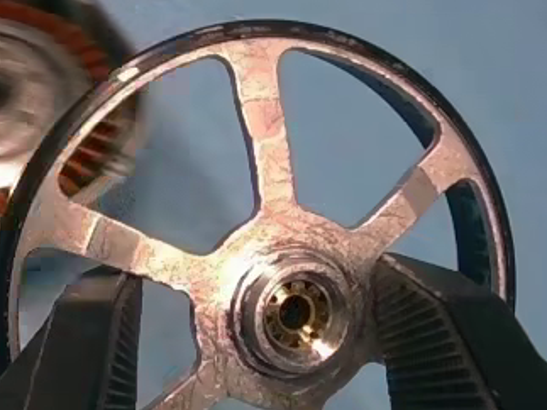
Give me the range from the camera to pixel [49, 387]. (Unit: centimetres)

6.7 cm

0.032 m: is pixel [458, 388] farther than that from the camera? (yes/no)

yes

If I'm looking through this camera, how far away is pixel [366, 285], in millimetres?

101 mm

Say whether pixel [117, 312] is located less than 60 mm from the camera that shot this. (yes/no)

no

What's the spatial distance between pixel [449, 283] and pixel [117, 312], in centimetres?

4.1 cm

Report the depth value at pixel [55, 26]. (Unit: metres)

0.209 m

